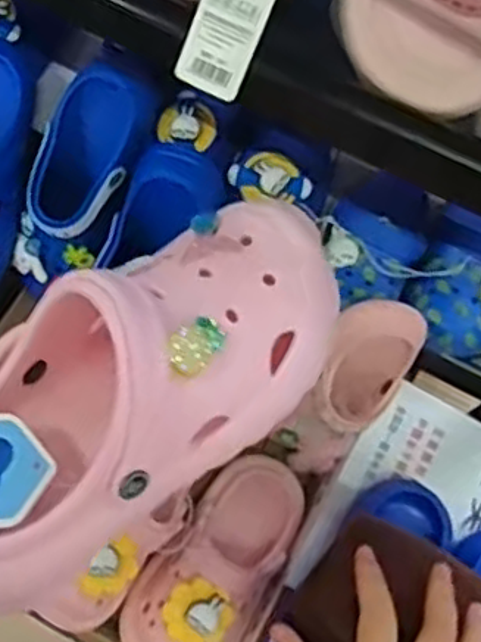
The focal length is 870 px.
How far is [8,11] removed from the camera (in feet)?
2.365

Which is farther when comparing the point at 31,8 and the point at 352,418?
the point at 31,8

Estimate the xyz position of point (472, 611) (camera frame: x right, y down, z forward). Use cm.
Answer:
(13.5, 16.9, 52.9)

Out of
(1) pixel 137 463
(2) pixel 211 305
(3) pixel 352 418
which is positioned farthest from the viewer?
(3) pixel 352 418

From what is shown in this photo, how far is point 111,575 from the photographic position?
24.15 inches

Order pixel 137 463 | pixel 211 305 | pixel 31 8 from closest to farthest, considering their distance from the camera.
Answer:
1. pixel 137 463
2. pixel 211 305
3. pixel 31 8

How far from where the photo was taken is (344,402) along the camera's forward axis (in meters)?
0.667

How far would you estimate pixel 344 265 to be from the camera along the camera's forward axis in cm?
68.2

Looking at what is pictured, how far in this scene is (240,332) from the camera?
377 mm

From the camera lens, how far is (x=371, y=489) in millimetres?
667

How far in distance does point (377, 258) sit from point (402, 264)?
22 millimetres

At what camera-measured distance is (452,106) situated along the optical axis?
1.677ft

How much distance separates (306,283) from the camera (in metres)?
0.390

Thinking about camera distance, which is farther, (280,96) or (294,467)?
(280,96)

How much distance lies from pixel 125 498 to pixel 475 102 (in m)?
0.307

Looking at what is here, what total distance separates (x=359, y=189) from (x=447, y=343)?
0.500 feet

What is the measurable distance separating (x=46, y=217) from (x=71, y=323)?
30.0 centimetres

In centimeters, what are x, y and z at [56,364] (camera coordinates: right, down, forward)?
(-8.4, 2.0, 39.5)

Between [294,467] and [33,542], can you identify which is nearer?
[33,542]

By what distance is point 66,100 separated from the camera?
67.3cm

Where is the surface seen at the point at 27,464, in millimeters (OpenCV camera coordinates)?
(-88, 59, 354)

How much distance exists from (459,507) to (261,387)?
37.1 cm

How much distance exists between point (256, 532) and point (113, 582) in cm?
12.0
